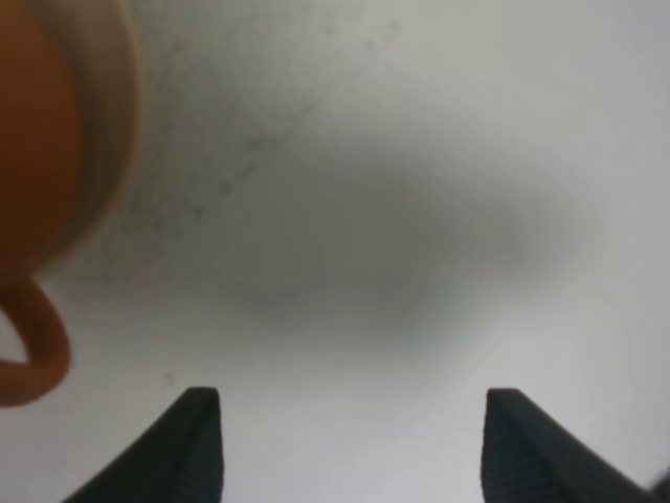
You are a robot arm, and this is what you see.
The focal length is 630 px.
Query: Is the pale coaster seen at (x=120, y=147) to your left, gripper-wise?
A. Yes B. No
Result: A. Yes
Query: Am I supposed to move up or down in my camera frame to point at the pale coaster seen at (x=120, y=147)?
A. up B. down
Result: A. up
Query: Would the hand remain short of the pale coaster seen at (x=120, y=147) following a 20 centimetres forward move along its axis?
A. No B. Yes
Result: A. No
